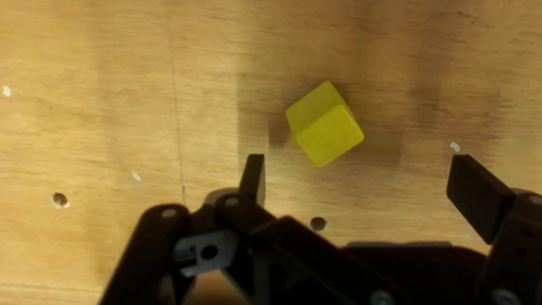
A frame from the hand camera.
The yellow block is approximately 29 mm in width.
